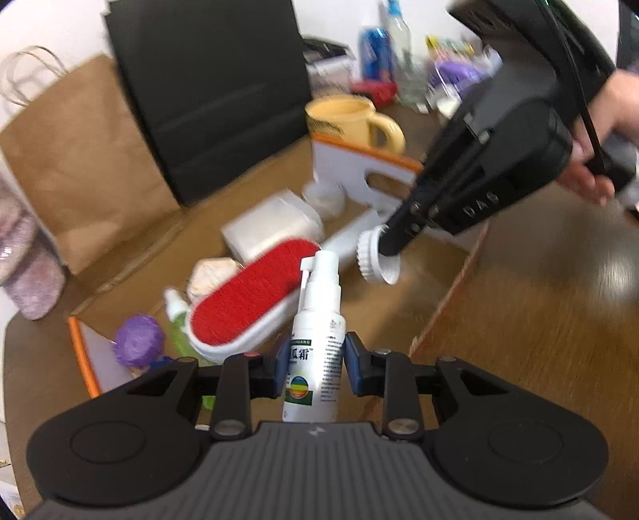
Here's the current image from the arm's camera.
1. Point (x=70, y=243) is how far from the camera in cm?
33.1
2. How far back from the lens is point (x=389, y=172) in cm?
28.7
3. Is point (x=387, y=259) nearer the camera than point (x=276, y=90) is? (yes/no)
Yes.
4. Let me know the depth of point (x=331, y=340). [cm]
13.4
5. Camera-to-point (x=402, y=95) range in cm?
53.8
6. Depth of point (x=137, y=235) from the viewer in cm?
37.6
